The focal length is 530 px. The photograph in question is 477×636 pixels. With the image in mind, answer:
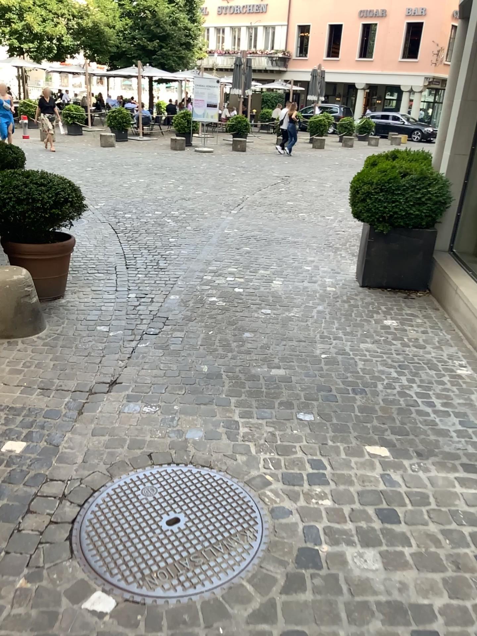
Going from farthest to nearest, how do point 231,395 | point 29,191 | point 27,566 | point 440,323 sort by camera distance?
point 440,323 > point 29,191 > point 231,395 > point 27,566

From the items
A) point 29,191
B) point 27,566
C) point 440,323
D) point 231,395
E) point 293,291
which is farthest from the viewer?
point 293,291

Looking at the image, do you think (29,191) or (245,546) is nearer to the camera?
(245,546)

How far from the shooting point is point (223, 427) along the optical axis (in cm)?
268

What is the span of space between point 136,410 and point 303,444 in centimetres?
89

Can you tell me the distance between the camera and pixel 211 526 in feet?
6.59

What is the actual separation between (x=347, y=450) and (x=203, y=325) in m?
1.71

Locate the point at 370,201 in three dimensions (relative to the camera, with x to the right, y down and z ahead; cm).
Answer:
(120, -100, 479)

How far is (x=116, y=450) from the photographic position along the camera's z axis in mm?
2443

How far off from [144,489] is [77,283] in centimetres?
282

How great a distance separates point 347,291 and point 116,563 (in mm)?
3516

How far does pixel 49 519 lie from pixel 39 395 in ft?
3.22

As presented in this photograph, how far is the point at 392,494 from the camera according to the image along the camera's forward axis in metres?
2.20

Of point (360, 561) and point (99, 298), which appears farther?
point (99, 298)

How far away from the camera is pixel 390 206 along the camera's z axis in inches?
185

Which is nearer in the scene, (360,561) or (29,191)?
(360,561)

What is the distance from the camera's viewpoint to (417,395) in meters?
3.06

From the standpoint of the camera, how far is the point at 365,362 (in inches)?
136

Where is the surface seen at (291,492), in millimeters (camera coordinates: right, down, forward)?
(223, 760, 2219)

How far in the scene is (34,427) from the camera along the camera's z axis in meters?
2.56

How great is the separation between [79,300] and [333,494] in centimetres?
279

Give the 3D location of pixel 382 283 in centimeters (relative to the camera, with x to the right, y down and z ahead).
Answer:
(134, -26, 488)

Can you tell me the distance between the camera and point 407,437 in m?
2.62
